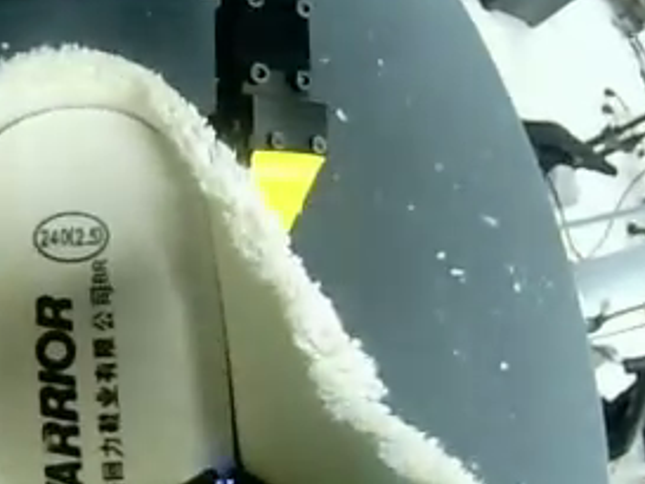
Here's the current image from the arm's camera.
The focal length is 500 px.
point (589, 69) depth estimate - 2.706 m
farther item, the insole at (138, 404) vs point (150, 17) - Point (150, 17)
point (483, 326)-point (86, 466) closer to camera - Point (86, 466)
farther from camera (point (499, 225) vs point (157, 258)) - Point (499, 225)
point (589, 69) ↔ the insole at (138, 404) distance - 3.348 m
estimated depth of point (232, 369) - 0.098 m
